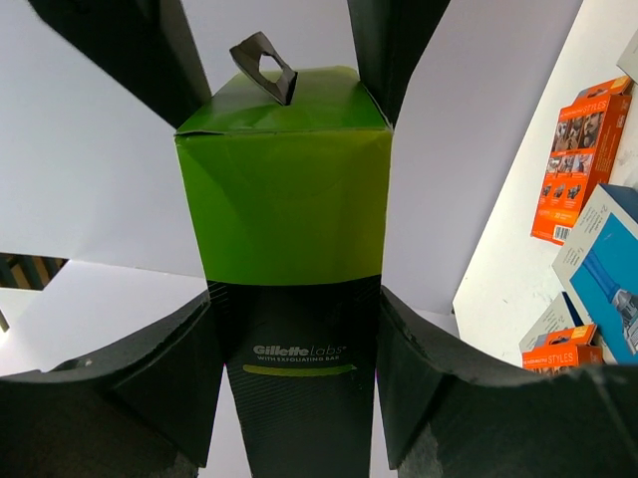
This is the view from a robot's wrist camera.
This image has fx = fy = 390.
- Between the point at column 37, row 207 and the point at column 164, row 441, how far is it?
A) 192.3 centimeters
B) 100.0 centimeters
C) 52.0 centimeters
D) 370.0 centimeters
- B) 100.0 centimeters
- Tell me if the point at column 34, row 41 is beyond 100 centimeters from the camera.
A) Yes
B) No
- B) No
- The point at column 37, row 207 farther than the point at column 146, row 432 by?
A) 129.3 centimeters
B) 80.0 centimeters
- B) 80.0 centimeters
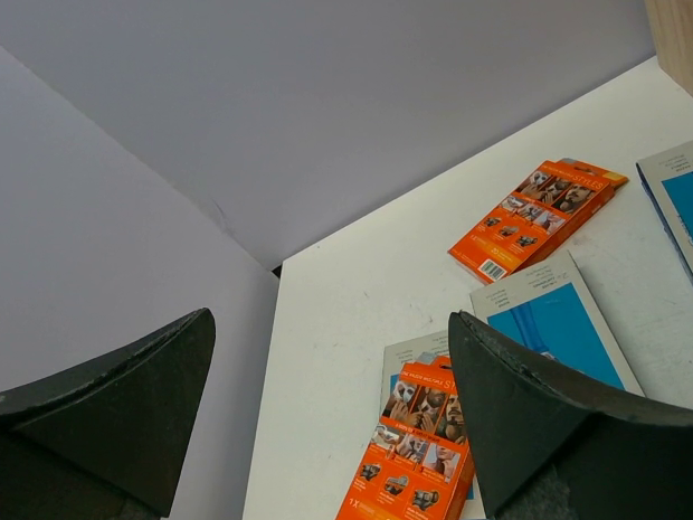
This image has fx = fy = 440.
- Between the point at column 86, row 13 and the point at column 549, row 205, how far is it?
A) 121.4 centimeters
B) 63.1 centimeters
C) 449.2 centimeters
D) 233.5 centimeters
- B) 63.1 centimeters
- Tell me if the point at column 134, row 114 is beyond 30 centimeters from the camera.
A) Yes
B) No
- A) Yes
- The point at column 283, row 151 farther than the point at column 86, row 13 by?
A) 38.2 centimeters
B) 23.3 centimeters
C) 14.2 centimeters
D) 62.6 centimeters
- C) 14.2 centimeters
